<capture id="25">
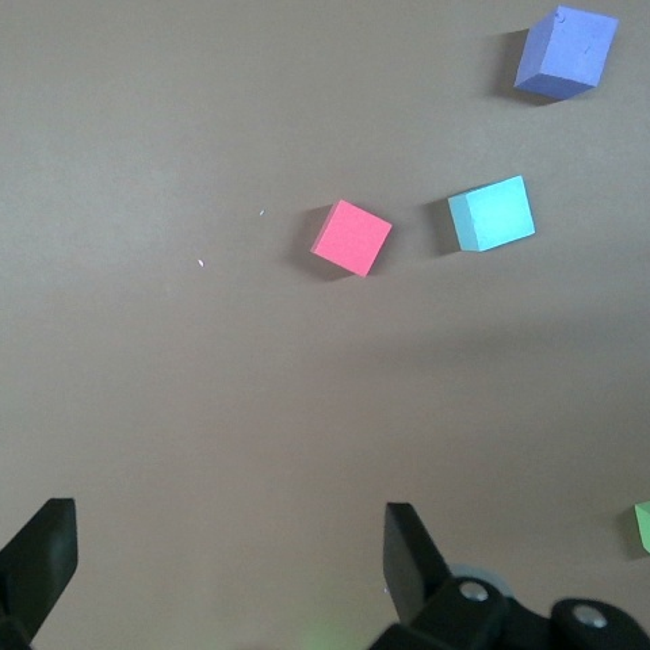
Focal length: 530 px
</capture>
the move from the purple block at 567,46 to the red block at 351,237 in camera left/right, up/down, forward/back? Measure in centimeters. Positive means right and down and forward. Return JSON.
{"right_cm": -20.5, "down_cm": 17.9, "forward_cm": 3.7}

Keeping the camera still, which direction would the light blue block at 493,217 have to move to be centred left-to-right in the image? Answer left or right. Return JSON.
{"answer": "left"}

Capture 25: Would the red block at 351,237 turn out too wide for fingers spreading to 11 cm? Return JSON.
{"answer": false}

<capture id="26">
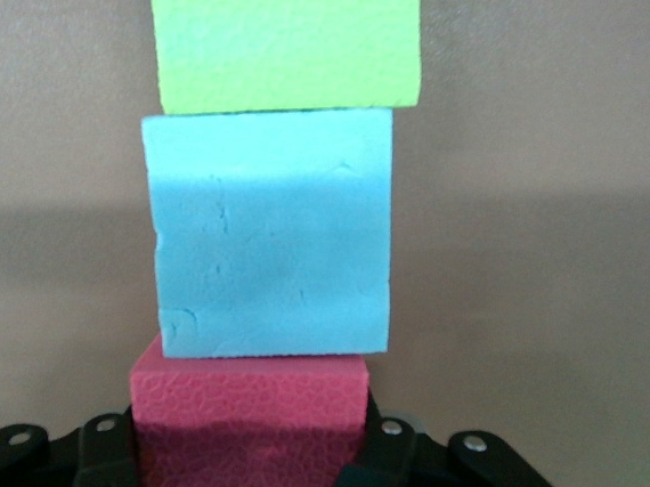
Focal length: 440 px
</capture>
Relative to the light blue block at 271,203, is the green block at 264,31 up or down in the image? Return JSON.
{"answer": "up"}

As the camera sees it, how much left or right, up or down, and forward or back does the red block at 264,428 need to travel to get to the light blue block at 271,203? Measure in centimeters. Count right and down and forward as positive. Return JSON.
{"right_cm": 0.2, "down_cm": -5.8, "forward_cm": -1.1}

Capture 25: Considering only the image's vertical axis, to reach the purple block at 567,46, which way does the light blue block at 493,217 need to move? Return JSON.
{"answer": "up"}

